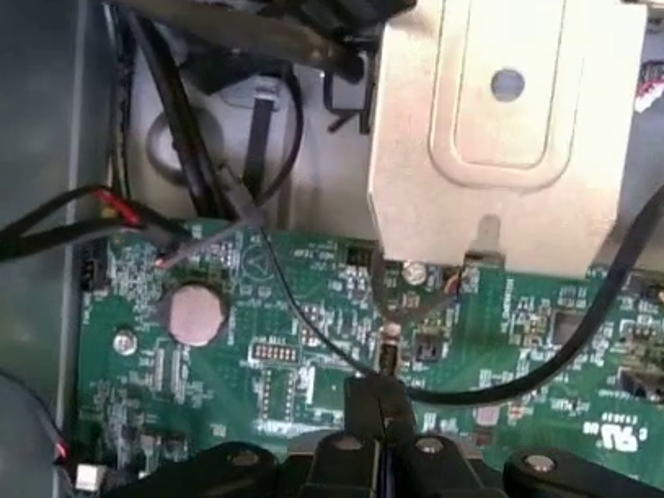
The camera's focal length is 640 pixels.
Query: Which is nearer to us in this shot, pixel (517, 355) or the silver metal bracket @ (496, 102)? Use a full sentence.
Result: Comparing pixel (517, 355) and the silver metal bracket @ (496, 102), the smaller distance from the camera belongs to the silver metal bracket @ (496, 102).
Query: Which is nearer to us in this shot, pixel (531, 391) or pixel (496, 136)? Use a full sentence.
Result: Comparing pixel (531, 391) and pixel (496, 136), the smaller distance from the camera belongs to pixel (496, 136).
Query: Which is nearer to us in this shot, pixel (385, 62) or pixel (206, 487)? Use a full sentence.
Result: Comparing pixel (385, 62) and pixel (206, 487), the smaller distance from the camera belongs to pixel (206, 487).
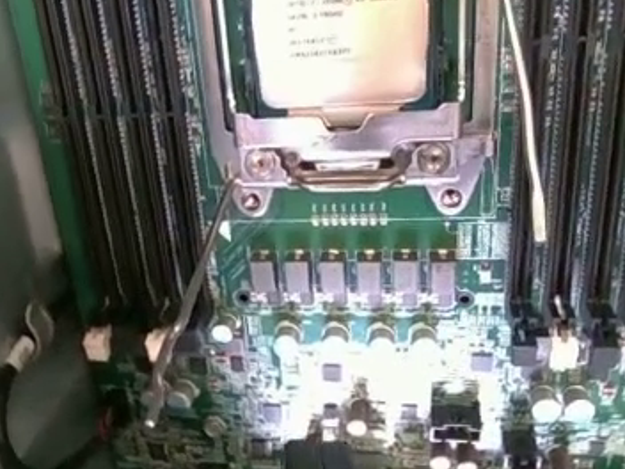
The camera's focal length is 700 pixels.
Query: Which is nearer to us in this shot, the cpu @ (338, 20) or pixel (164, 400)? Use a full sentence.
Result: Comparing the cpu @ (338, 20) and pixel (164, 400), the smaller distance from the camera belongs to the cpu @ (338, 20).
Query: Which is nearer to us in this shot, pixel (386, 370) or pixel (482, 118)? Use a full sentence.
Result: Comparing pixel (386, 370) and pixel (482, 118), the smaller distance from the camera belongs to pixel (482, 118).
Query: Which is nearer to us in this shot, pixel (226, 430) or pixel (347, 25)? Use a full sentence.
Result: Comparing pixel (226, 430) and pixel (347, 25), the smaller distance from the camera belongs to pixel (347, 25).
